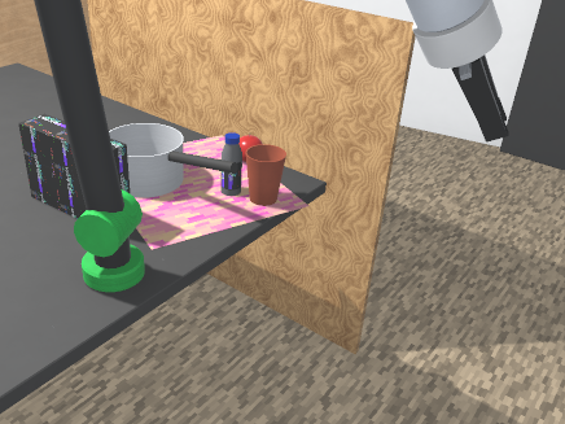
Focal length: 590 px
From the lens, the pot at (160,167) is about 1189 mm away.
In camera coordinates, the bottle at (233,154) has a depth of 1194 mm.
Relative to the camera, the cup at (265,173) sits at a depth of 1166 mm.
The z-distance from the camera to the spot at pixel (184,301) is 2091 mm.
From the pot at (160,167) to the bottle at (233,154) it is 152 mm.
